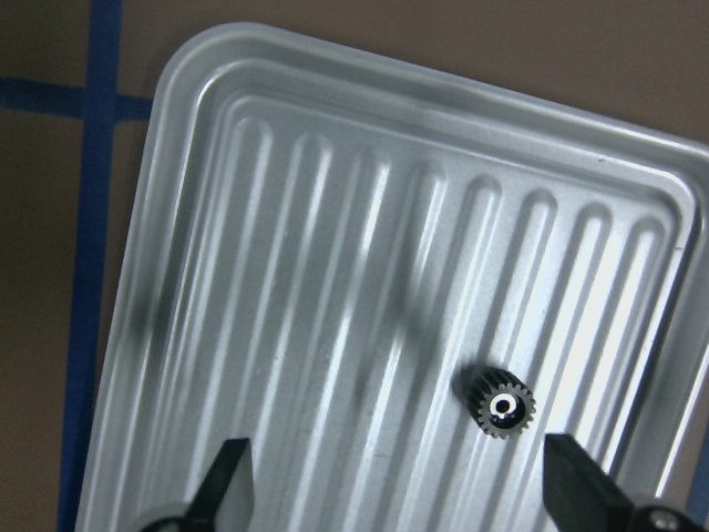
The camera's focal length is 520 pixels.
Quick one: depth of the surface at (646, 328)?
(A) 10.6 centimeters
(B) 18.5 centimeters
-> (B)
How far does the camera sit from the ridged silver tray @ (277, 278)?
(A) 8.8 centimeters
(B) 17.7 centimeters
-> (B)
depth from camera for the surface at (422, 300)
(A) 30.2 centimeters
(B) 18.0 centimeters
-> (B)
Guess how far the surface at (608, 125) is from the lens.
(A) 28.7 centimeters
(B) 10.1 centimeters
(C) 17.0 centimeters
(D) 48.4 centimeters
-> (C)
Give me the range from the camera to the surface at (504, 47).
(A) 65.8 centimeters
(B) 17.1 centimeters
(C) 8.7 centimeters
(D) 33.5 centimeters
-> (B)
